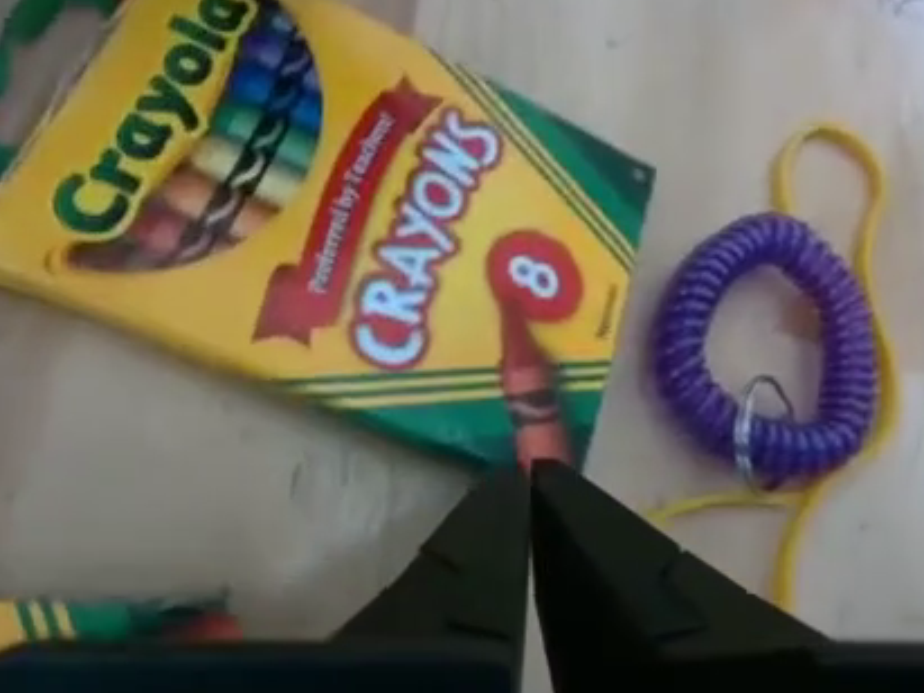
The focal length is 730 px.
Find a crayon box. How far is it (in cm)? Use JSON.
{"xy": [286, 194], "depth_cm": 11.3}
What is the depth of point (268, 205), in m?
0.111
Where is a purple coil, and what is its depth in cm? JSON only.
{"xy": [796, 448], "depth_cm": 13.6}
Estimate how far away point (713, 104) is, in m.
0.167
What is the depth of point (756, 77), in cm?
17.5
